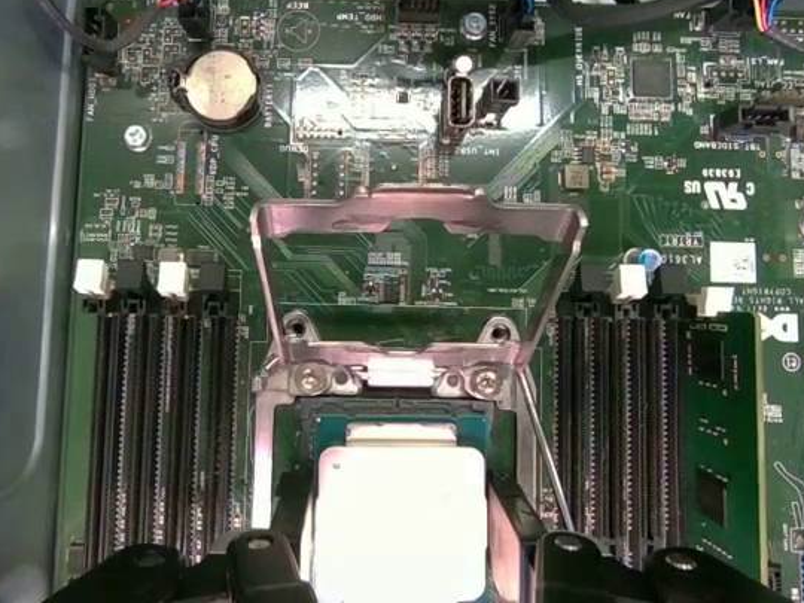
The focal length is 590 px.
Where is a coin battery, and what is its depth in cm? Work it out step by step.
Position in the image: (221, 87)
Edge pixels: (196, 58), (242, 125)
Span in the image = √((242 - 196)² + (125 - 58)²) = 81 px
True span ≈ 2.2 cm
Distance from the camera = focal length × true span / span in the image = 590 × 2.2 / 81 = 16.0 cm
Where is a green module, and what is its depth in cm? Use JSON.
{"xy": [718, 454], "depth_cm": 14.1}
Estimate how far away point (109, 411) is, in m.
0.157
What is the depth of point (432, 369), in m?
0.156
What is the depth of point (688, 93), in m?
0.169
